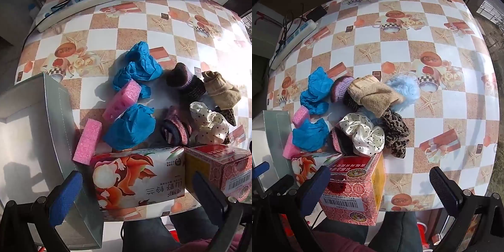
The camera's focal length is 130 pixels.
Give me the difference in range between the striped purple sock @ (174, 129) and the open grey box @ (55, 121), the first being farther.
A. 4 centimetres B. 2 centimetres
A
Give me the difference in range between pixel (179, 38) and the tan fleece sock @ (223, 91), the first being farther.
A. 8 centimetres B. 17 centimetres
A
Quick one: depth of the purple knitted sock @ (180, 77)?
A. 10 centimetres B. 19 centimetres C. 5 centimetres
B
What's the camera's distance to pixel (52, 182)?
A. 23 centimetres B. 14 centimetres
A
How far from the camera would you say pixel (156, 175) is?
A. 18 centimetres B. 2 centimetres C. 5 centimetres D. 9 centimetres
A
